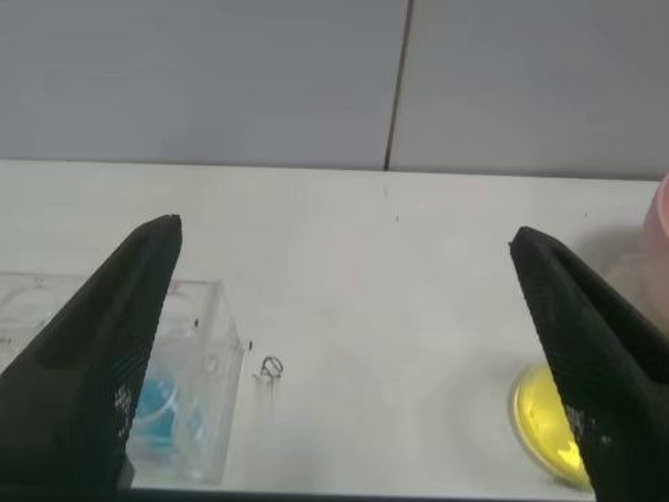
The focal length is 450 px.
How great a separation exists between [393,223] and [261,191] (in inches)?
4.51

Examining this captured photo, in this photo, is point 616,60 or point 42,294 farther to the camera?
point 616,60

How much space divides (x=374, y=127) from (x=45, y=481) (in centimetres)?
34.6

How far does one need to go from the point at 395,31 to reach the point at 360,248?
6.06 inches

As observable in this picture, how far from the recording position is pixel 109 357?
0.253 ft

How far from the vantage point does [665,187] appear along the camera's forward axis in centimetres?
30.7

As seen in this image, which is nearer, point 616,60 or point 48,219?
point 616,60

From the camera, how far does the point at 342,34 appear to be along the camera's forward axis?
1.031 feet

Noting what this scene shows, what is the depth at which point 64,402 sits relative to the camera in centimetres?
6.6

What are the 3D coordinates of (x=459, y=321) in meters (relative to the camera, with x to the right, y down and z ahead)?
(0.084, 0.048, 0.310)

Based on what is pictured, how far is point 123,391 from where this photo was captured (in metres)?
0.081

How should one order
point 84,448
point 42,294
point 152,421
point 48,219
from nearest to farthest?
point 84,448, point 152,421, point 42,294, point 48,219

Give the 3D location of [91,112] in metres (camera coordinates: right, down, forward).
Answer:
(-0.202, -0.115, 0.364)

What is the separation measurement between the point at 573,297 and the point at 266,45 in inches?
11.47

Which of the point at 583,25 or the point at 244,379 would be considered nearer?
the point at 244,379

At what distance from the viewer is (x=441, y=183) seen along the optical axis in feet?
1.294

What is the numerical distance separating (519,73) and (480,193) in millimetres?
97

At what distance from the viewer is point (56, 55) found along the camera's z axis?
0.327 m

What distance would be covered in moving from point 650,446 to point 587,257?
310 mm

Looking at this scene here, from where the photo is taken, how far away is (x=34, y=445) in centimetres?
5.9

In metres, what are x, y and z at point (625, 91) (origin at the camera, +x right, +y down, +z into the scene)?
(0.213, -0.117, 0.344)

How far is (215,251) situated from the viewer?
34.0cm

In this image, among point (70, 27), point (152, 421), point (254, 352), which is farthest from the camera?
point (70, 27)
